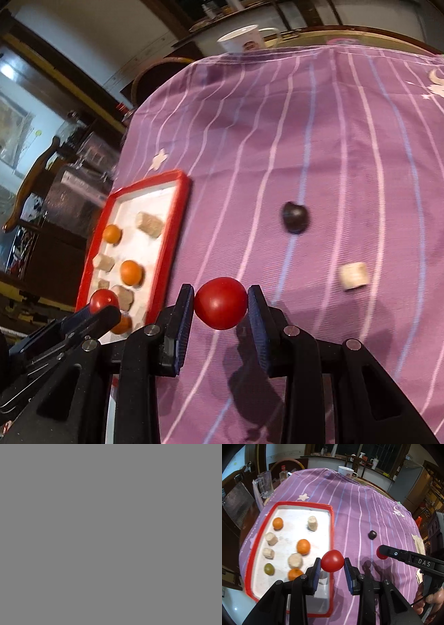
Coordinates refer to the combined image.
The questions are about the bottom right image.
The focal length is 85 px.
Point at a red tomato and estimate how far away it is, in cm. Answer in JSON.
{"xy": [332, 560], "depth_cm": 10.7}
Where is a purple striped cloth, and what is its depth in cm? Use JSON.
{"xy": [360, 510], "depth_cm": 32.8}
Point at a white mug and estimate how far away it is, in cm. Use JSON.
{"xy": [346, 472], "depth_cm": 40.2}
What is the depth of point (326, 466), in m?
1.121
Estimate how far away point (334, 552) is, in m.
0.114
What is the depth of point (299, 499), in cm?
30.4
